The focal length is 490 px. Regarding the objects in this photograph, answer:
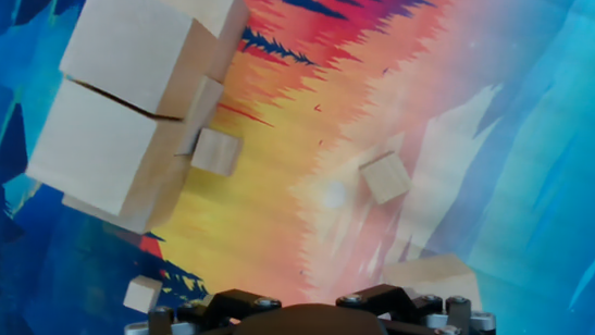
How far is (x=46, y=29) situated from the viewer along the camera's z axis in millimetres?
401

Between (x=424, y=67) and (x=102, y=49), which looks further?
(x=424, y=67)

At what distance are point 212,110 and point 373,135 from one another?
0.424 ft

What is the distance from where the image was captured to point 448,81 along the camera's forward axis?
15.21 inches

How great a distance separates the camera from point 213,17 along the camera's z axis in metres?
0.335

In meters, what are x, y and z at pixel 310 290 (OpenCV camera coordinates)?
(0.011, 0.102, 0.404)

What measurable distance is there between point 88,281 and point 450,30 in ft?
1.169

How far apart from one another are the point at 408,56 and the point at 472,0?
0.065m

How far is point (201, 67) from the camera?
0.327 m

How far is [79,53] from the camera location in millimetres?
279

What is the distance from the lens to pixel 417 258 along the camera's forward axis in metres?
0.398

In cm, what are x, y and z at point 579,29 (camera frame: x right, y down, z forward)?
(22.0, -10.7, 37.8)

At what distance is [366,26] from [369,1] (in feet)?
0.063

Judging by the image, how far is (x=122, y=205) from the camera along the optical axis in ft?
0.930

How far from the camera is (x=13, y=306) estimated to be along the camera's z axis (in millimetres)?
417

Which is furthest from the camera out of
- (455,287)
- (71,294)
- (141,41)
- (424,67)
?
(71,294)

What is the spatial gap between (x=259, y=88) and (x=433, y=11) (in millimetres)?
150

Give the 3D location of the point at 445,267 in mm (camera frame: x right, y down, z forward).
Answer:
(110, 74, 364)

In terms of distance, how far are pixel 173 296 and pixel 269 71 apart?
7.89 inches

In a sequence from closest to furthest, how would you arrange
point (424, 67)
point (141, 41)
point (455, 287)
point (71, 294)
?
1. point (141, 41)
2. point (455, 287)
3. point (424, 67)
4. point (71, 294)

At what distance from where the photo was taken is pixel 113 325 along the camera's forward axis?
0.413m

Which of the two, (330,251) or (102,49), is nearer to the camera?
(102,49)
